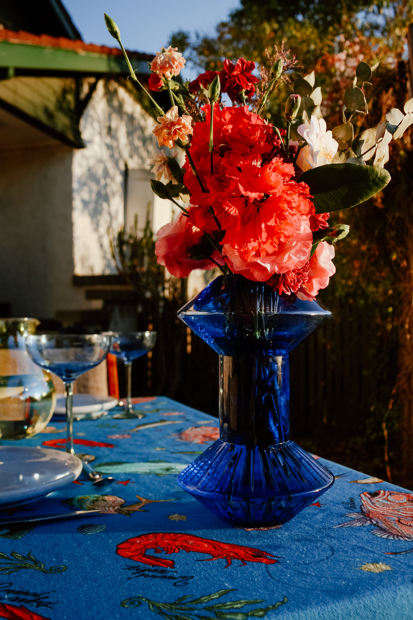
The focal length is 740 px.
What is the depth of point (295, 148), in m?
0.76
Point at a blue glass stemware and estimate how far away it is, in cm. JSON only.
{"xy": [68, 362], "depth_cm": 96.3}
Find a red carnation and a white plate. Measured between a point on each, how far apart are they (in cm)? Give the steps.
Red carnation: pixel (238, 79), depth ≈ 75.9 cm
White plate: pixel (85, 404), depth ≈ 139.2 cm
Difference across the image ≈ 49.3 cm
Depth difference = 139.2 − 75.9 = 63.3 cm
Distance = √(difference across the image² + depth difference²) = √(49.3² + 63.3²) = 80.2 cm
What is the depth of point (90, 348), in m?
0.98
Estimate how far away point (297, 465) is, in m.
0.75
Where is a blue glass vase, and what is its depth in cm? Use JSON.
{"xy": [254, 404], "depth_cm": 75.5}
